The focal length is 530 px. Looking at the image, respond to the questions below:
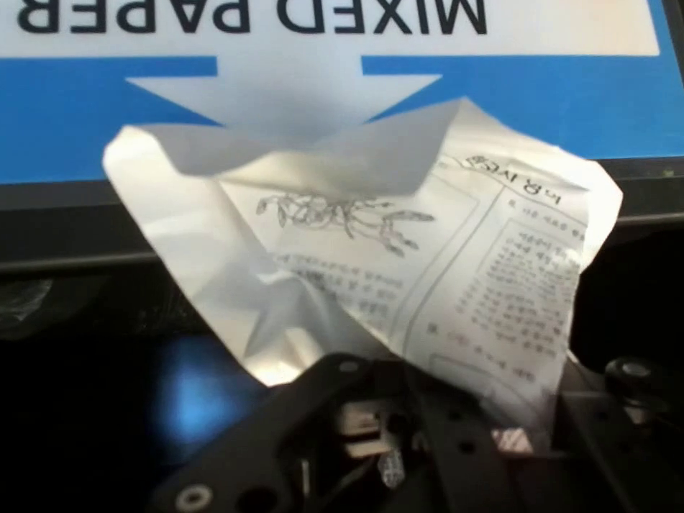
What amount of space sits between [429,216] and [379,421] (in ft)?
0.166

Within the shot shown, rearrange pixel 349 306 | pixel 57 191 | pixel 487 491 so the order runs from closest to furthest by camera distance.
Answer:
pixel 487 491 < pixel 349 306 < pixel 57 191

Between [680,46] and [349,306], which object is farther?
[680,46]

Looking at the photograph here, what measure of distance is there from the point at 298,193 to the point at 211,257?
0.029m

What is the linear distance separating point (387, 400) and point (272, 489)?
3.8cm

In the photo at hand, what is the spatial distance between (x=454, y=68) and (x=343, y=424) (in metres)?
0.124

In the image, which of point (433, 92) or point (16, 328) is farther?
point (16, 328)

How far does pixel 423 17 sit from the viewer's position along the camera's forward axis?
0.179m

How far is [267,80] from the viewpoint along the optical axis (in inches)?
6.63

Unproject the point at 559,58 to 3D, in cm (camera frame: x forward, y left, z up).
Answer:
(18.3, -7.6, 6.9)

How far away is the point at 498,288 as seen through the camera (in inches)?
4.75

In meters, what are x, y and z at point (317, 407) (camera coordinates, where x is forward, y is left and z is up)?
(0.103, 0.005, -0.030)

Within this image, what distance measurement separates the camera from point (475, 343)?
114mm

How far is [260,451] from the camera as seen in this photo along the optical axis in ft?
0.297

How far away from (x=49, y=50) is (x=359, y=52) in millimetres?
94

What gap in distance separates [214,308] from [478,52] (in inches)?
4.81

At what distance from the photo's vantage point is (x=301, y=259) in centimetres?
13.2

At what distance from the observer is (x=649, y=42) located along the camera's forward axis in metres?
0.188

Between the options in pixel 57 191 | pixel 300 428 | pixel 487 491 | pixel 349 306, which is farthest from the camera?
pixel 57 191

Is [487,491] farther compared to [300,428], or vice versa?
[300,428]

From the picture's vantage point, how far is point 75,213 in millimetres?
154

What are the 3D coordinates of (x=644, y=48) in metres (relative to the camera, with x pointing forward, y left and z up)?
(0.188, -0.110, 0.076)

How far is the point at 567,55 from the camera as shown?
0.183m
